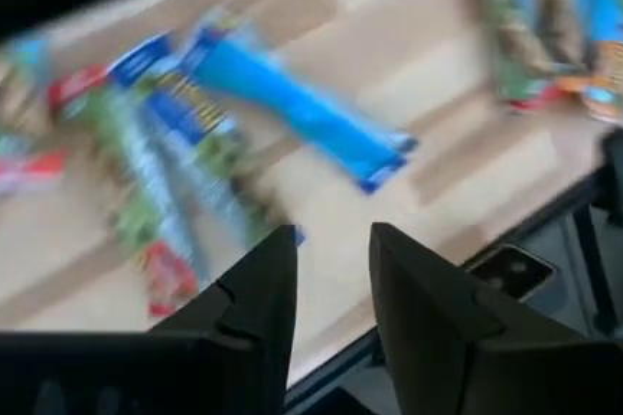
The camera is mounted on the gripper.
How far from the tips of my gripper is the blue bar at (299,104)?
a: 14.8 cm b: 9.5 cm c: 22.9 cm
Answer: a
